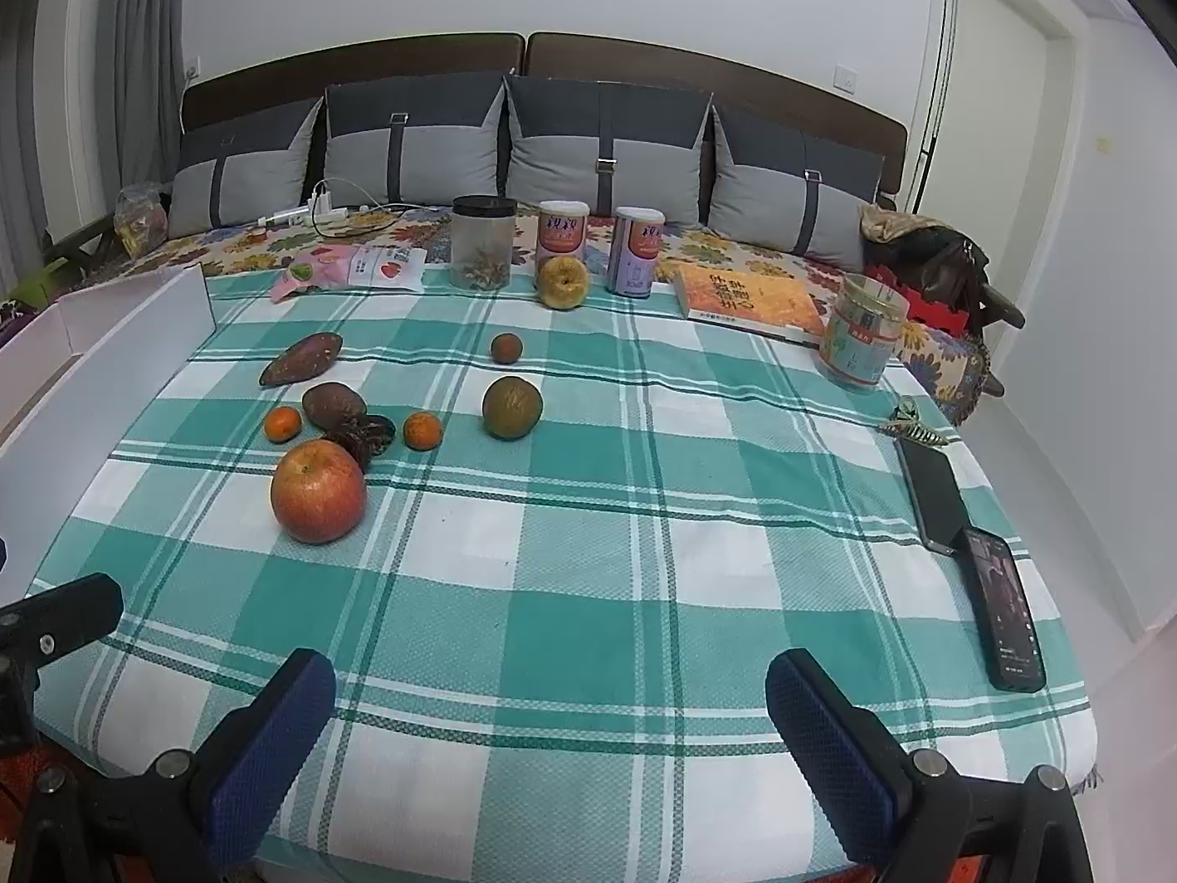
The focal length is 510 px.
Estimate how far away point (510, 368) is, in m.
0.49
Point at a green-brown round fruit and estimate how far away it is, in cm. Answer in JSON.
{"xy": [511, 406], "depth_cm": 39.1}
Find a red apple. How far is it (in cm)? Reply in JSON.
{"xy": [316, 491], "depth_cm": 29.7}
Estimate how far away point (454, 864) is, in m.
0.20
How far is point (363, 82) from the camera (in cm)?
108.1
